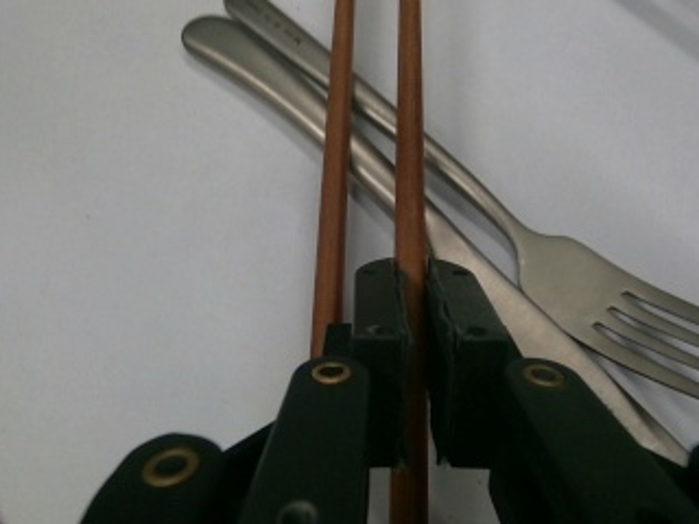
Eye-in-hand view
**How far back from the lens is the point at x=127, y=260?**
132 mm

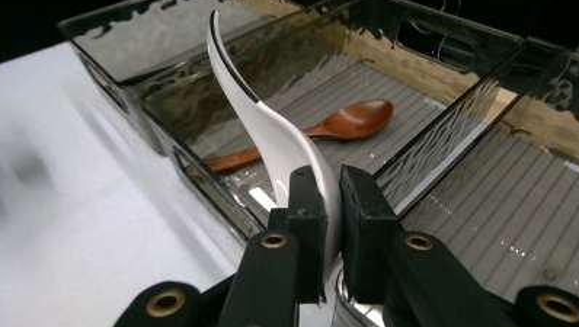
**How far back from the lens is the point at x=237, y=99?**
141 mm

